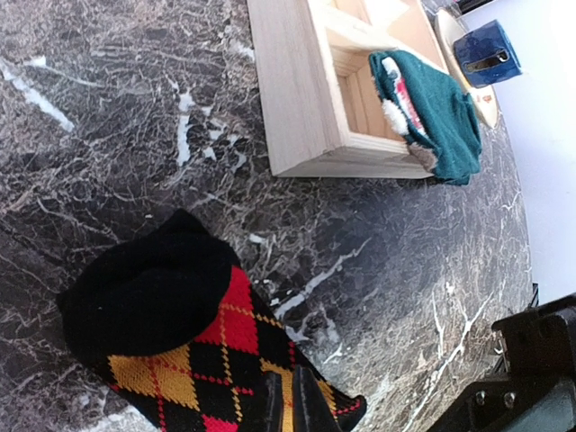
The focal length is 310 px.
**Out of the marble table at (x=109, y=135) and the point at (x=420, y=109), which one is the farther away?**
I think the point at (x=420, y=109).

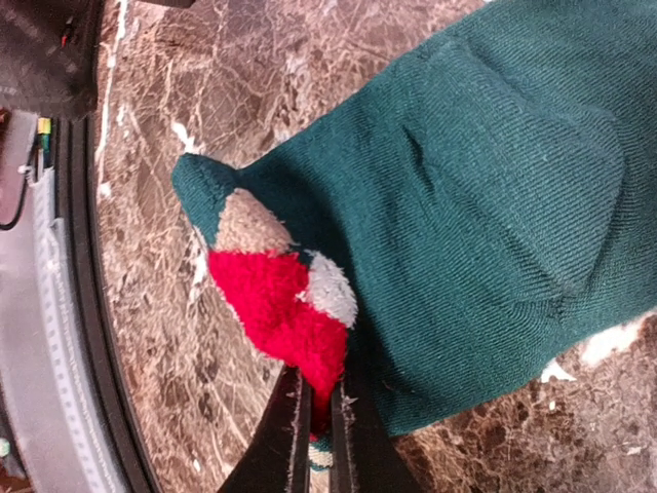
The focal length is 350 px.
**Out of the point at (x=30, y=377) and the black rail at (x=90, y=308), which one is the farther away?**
I think the point at (x=30, y=377).

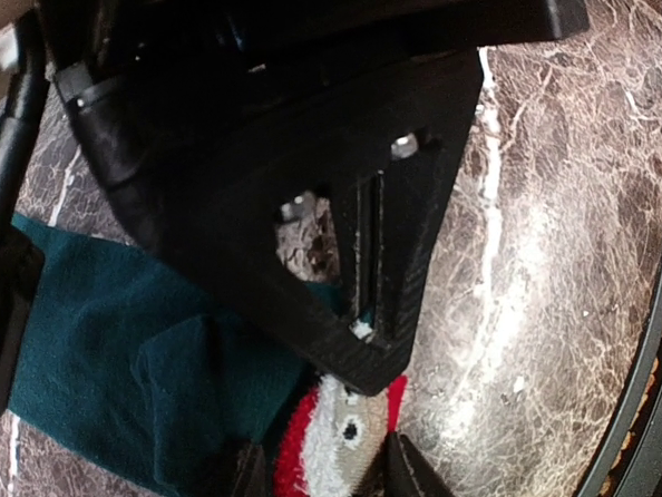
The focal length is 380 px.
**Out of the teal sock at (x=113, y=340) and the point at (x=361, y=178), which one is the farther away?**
I think the teal sock at (x=113, y=340).

